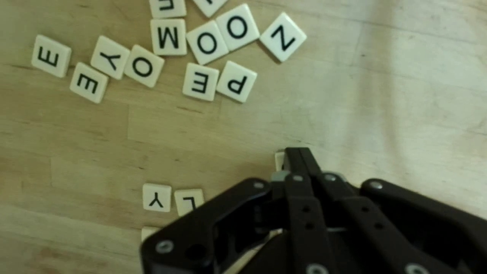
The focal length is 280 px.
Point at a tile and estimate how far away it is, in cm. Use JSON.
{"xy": [51, 55], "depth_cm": 16.1}
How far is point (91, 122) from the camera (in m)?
0.177
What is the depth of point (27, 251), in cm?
21.4
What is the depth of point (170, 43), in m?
0.155
